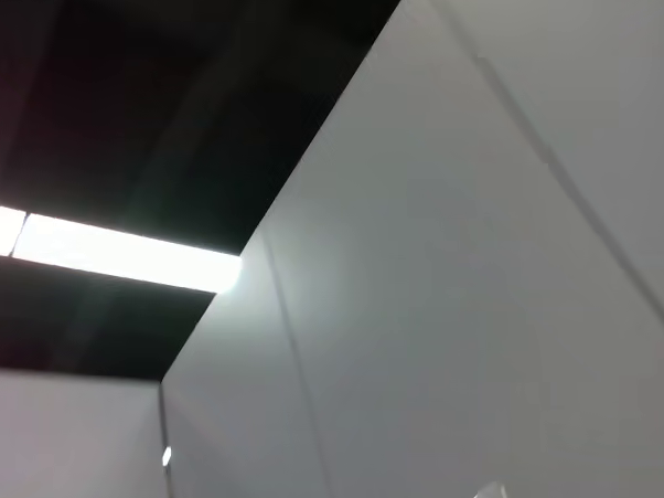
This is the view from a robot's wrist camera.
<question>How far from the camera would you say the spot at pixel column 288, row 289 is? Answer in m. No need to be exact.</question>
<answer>The depth is 0.93 m.</answer>
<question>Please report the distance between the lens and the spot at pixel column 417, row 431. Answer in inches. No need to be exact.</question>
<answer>Estimated at 26 in.</answer>
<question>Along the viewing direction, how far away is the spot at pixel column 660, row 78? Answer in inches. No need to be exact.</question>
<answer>About 20 in from the camera.</answer>
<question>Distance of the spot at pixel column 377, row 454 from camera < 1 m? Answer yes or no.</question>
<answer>Yes.</answer>
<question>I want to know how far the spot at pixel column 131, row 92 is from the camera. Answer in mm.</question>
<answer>It's about 2416 mm away.</answer>
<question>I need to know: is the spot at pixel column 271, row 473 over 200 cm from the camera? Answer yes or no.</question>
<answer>No.</answer>
